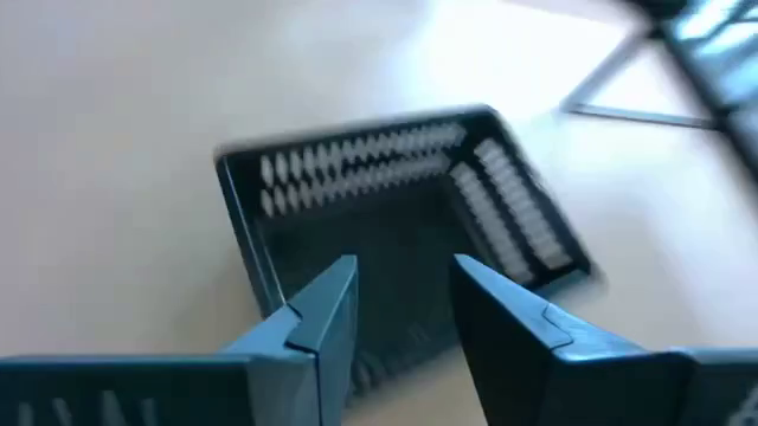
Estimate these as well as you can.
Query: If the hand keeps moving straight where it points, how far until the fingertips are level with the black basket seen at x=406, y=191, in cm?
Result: 12.6cm.
